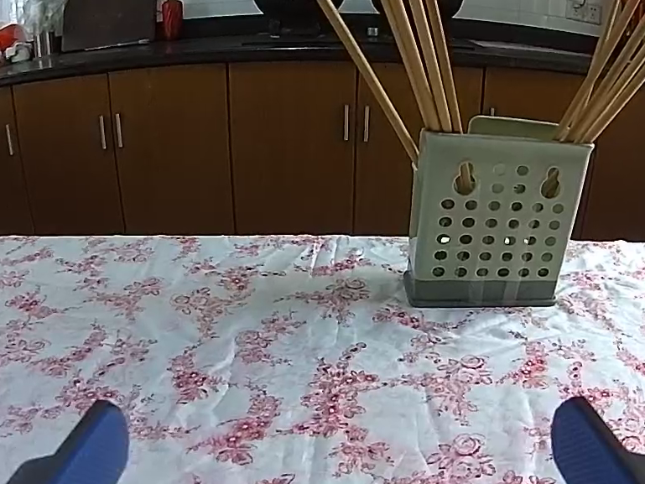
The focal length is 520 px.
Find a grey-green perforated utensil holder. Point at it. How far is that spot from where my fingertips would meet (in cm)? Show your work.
Where the fingertips would meet: at (341, 397), depth ~ 13.1 cm
Grey-green perforated utensil holder: at (491, 243), depth ~ 39.3 cm
Forward = object depth - fingertip depth = 39.3 - 13.1 = 26.2 cm
Right of the fingertips ~ 11.8 cm
Down from the fingertips ~ -5.0 cm
Straight-line distance = sqrt(forward**2 + right**2 + down**2) = sqrt(26.2**2 + 11.8**2 + (-5.0)**2) = 29.2 cm
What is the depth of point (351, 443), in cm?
28.1
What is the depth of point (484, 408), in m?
0.305
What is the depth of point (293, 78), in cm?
143.4
